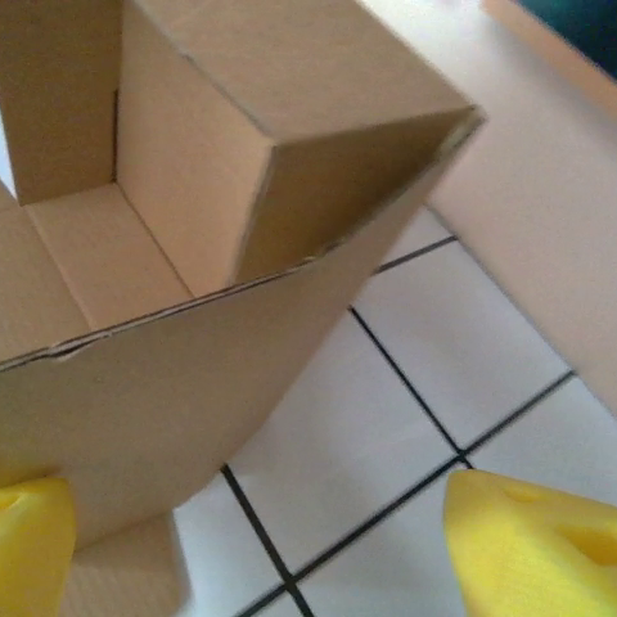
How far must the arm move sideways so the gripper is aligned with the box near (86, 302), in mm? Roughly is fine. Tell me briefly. 73 mm to the left.
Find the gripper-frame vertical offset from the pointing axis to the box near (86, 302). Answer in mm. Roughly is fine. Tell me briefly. Move 24 mm down.
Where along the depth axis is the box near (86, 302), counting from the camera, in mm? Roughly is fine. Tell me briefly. It's about 227 mm away.
